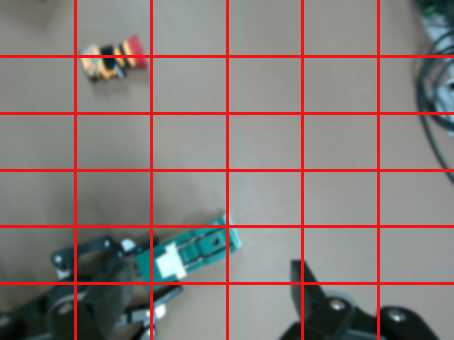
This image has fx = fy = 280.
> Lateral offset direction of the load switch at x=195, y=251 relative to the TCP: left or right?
Left
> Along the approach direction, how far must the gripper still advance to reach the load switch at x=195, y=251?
14.7 centimeters
